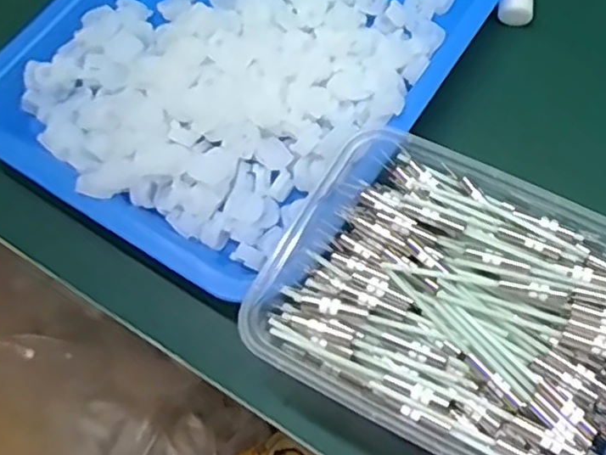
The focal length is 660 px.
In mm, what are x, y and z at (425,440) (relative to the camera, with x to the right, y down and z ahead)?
(48, 80, 255)

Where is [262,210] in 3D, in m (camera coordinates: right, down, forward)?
(-0.018, -0.010, 0.356)

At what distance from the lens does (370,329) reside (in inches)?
11.09

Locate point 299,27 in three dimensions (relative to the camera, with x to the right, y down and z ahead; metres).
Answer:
(-0.001, -0.115, 0.376)

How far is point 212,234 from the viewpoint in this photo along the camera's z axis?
13.93 inches

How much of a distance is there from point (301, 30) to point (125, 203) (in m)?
0.13

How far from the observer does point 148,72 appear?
0.38 m

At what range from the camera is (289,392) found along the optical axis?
1.085 ft

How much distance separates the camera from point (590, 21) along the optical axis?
37.2cm

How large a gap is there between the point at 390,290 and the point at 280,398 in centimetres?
8.4

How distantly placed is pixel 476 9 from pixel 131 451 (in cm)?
79.1

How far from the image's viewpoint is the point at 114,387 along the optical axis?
92.9cm

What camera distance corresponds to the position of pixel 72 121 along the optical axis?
398 millimetres

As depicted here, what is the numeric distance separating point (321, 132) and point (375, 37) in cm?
6.9

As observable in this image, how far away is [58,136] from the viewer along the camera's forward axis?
39.3 centimetres

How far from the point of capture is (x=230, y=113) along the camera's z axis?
1.176 ft
